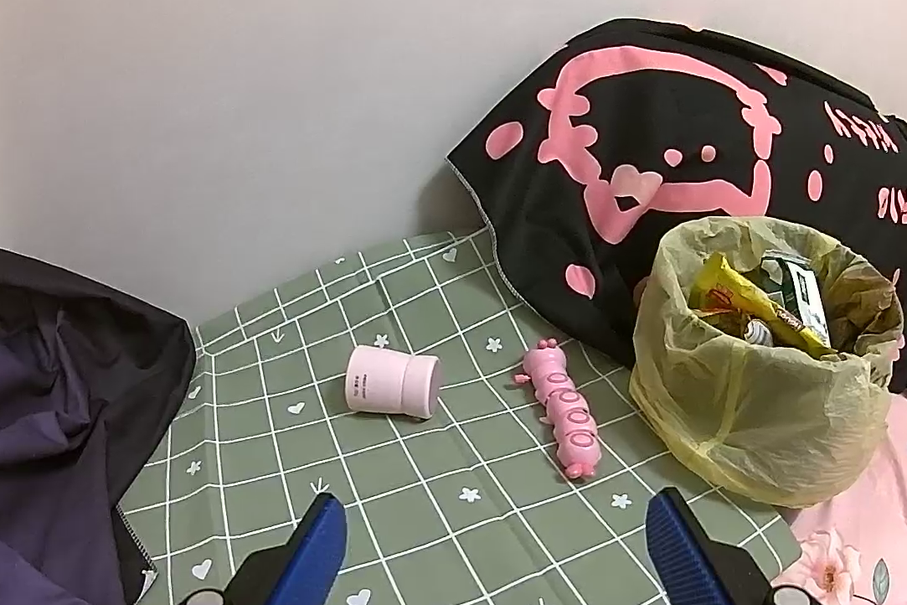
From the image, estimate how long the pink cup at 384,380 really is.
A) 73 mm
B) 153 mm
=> A
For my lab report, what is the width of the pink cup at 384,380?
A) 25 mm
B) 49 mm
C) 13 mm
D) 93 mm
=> B
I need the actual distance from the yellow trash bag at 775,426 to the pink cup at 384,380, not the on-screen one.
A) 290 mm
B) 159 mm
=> A
